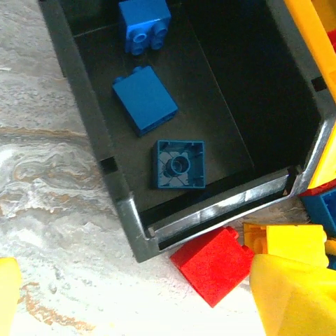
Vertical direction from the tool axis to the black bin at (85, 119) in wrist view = Up.
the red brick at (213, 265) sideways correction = Right by 50 mm.
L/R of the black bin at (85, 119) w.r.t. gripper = Left.
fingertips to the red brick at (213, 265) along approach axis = 58 mm.
